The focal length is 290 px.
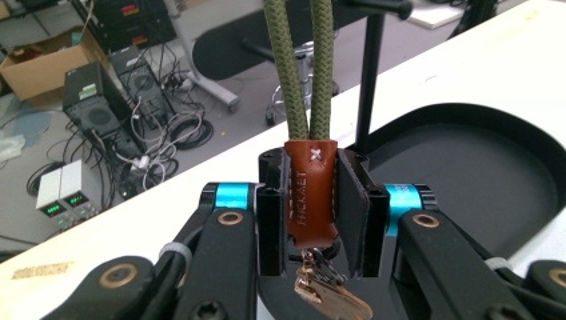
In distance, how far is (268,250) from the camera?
0.076 meters

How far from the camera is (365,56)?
21.0cm

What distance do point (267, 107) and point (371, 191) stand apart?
1.530m

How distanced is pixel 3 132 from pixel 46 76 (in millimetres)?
456

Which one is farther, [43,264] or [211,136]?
[211,136]

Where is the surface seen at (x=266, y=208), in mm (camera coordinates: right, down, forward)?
(-4, 12, 74)

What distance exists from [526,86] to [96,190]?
4.845ft

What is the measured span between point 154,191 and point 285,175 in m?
0.325

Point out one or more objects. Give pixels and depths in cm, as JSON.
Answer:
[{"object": "brown leather key strap", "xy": [310, 191], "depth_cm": 8.7}]

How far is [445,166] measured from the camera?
0.294 metres

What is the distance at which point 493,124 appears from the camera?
30.3 cm

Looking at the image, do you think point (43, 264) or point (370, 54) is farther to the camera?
point (43, 264)

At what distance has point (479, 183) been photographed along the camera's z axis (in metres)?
0.273

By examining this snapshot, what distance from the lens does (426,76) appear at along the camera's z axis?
42.0 cm

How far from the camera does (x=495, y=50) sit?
1.420 ft

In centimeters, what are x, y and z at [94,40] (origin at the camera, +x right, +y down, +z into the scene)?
(-145.5, -92.1, 221.0)

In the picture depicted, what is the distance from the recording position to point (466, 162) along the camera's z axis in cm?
29.3

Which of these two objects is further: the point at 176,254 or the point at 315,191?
the point at 315,191
